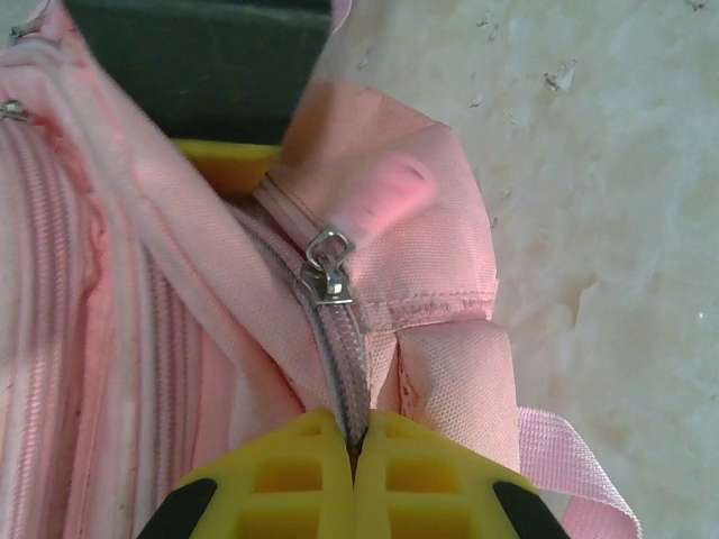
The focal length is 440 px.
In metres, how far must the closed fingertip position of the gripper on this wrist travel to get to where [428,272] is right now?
0.04

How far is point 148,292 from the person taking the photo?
4.50 inches

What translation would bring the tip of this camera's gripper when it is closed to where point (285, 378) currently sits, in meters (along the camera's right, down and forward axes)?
(-0.015, -0.011, 0.002)

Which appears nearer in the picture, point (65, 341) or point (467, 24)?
point (65, 341)

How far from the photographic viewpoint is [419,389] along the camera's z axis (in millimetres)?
95

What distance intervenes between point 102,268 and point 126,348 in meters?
0.03

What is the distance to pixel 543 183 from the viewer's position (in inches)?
8.62

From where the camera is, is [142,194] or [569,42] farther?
[569,42]

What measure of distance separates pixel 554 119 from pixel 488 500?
0.21 metres

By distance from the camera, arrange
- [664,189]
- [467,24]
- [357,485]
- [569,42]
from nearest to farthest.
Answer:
[357,485] → [664,189] → [569,42] → [467,24]

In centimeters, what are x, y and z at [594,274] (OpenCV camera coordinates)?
(11.3, 0.1, 20.4)

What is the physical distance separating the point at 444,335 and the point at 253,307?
0.04 m

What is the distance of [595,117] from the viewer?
0.694 ft

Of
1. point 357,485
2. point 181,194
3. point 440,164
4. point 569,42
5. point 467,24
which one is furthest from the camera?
point 467,24

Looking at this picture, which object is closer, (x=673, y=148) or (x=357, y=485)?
(x=357, y=485)

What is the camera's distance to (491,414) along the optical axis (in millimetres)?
94

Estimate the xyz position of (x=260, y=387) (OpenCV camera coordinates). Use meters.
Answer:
(-0.020, 0.025, 0.097)

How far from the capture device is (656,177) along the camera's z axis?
0.649ft

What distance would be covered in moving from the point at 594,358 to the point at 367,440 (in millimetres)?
164

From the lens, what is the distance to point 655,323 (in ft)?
0.63

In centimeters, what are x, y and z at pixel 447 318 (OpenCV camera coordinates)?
(2.3, 1.1, 10.5)

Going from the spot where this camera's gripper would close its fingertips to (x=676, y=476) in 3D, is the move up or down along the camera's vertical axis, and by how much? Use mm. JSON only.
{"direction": "down", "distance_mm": 50}

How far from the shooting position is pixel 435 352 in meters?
0.10

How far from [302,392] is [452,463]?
0.03 metres

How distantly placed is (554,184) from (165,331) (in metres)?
0.19

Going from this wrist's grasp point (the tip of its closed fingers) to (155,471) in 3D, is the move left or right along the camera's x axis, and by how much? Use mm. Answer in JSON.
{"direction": "left", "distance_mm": 49}

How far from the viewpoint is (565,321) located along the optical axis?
0.679 ft
